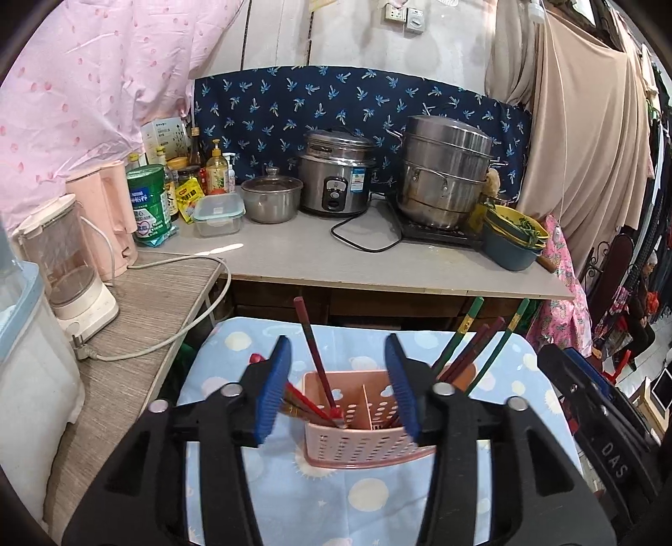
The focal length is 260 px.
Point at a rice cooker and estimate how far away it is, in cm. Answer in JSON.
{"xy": [337, 164], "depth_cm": 69.8}
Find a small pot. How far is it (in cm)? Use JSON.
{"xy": [271, 198], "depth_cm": 69.0}
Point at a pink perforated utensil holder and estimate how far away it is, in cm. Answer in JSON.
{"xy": [355, 397], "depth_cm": 25.8}
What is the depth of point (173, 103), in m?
0.67
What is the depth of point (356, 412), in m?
0.27
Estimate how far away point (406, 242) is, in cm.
73.0
